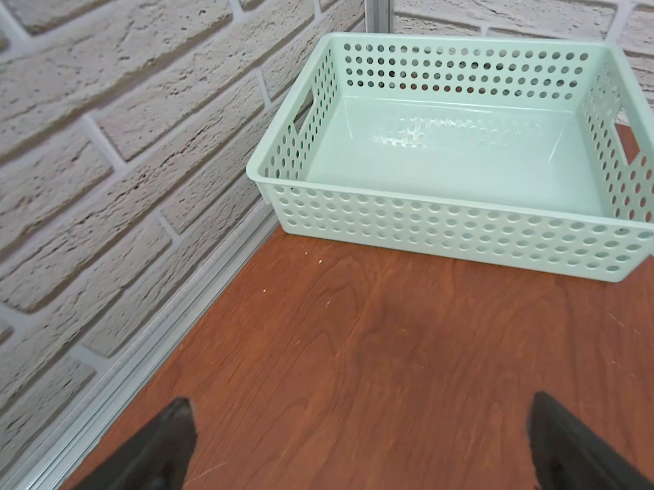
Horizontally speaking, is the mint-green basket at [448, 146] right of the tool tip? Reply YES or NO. YES
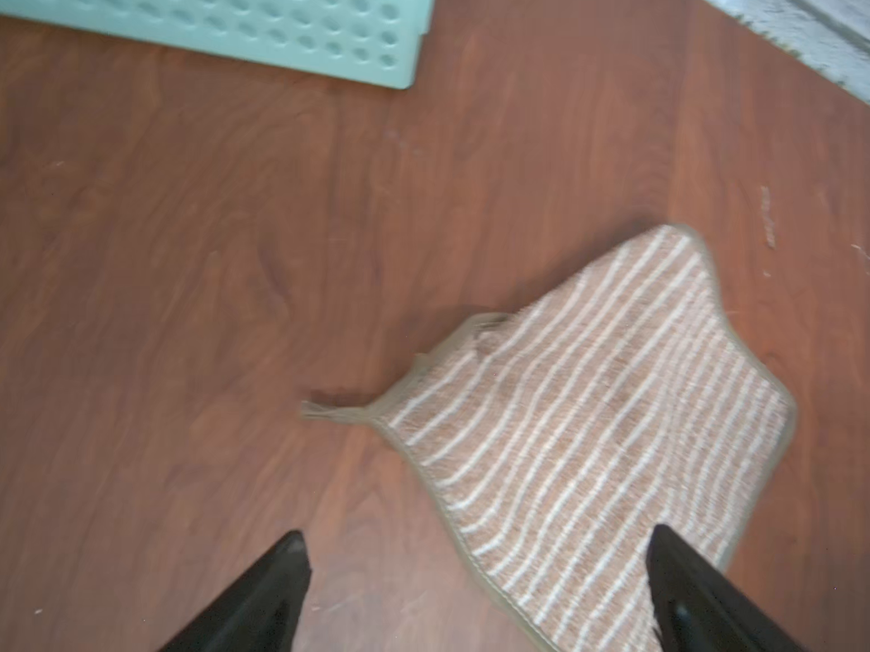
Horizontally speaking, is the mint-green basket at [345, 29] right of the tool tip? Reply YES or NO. NO
